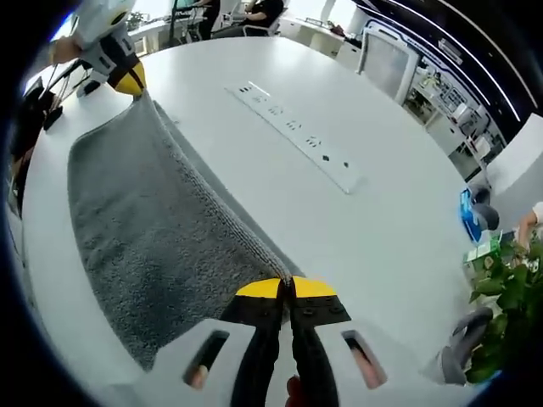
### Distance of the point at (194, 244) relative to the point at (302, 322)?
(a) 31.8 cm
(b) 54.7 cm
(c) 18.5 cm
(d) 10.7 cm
d

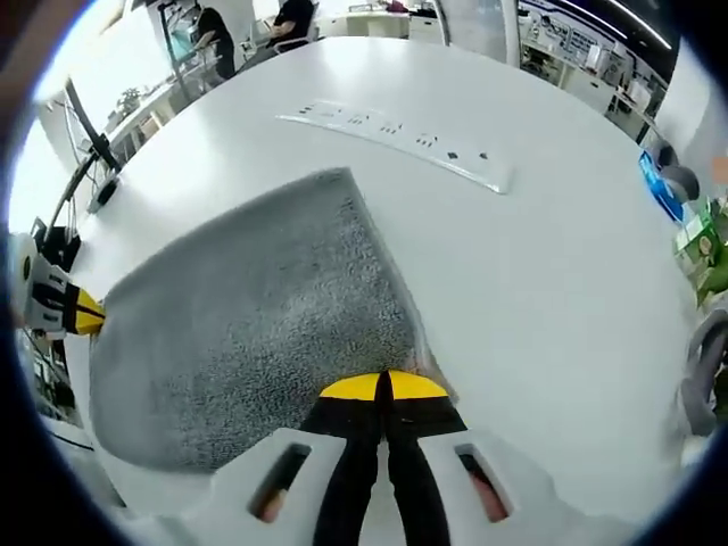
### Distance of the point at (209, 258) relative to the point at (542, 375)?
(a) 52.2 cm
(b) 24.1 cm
b

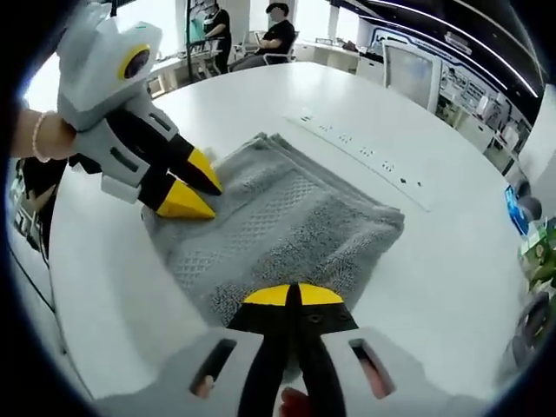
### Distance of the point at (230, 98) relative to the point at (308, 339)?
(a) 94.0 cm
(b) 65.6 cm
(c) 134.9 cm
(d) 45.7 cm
d

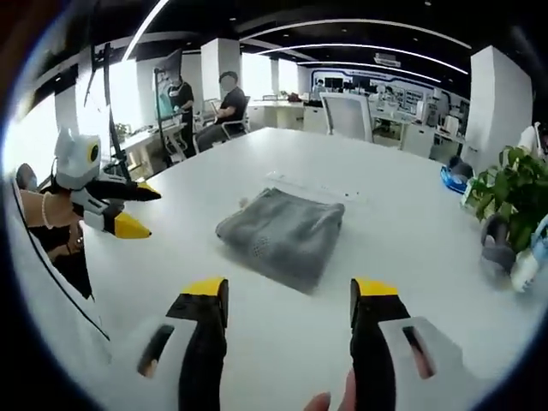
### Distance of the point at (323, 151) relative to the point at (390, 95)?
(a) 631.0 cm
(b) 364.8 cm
a

